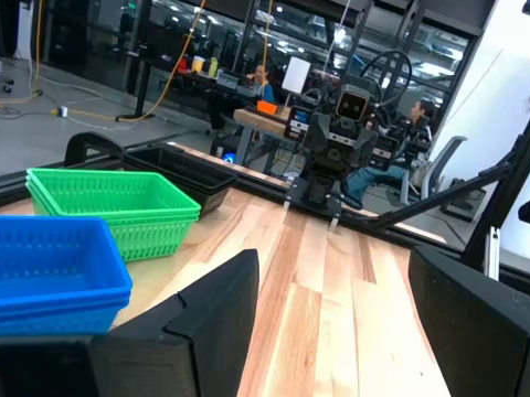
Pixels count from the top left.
> Under 0.6 metres from my fingertips to the top green basket at pixel column 112, row 194?
[A] Yes
[B] No
A
> How far forward until the jaws are level with the blue basket at pixel column 35, row 271?
[A] 0.256 metres
[B] 0.181 metres
B
> So is the blue basket at pixel column 35, row 271 left of the fingers, or right of them?
[A] right
[B] left
B
> Which way in the onboard image, up or down, gets the tool pointing at the blue basket at pixel column 35, row 271?
[A] up
[B] down
B
